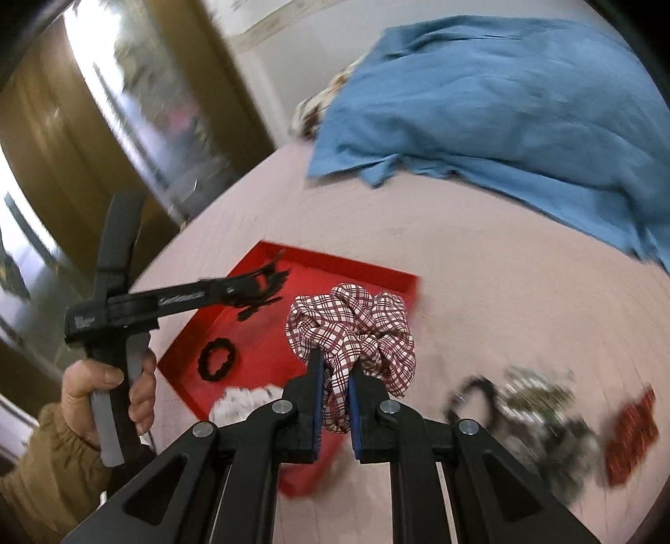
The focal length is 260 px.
Depth of the red-and-white plaid scrunchie at column 356, row 330 from the viewer? ~129 millimeters.
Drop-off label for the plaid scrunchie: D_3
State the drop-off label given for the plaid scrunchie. The drop-off label for the plaid scrunchie is D_3.
I want to know how far the white scrunchie at column 247, row 399 is from the camera. ~199 millimeters.
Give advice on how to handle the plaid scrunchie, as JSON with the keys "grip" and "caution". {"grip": "Pinch a fold of the gathered fabric gently between the jaws", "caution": "Avoid snagging or overstretching the soft fabric"}
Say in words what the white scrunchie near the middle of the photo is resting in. The white scrunchie is resting in the tray.
Distance, the point at column 287, row 401 to the white scrunchie at column 247, row 399? ~146 millimeters.
Does the gap between the lens and the tray at column 268, row 347 exceed 600 millimeters? Write 1 for yes and 0 for no. 0
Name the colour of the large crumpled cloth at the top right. The large crumpled cloth is blue.
